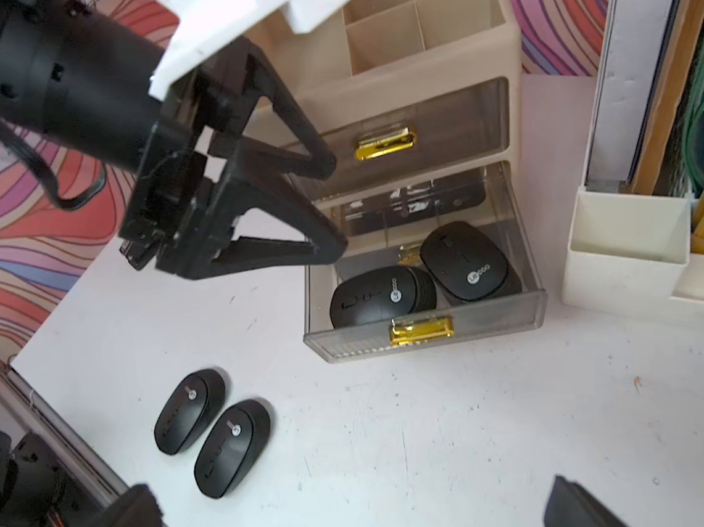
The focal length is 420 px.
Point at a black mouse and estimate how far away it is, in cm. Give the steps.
Position in the image: (239, 434)
Endpoints: (209, 434), (254, 462)
Size in pixels = √((254 - 209)² + (462 - 434)²) = 53 px
Actual size ≈ 5.9 cm
Depth = focal length × actual size / size in pixels = 420 × 5.9 / 53 = 46.8 cm
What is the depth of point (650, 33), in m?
0.345
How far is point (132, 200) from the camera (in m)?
0.184
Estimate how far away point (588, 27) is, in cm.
55.5
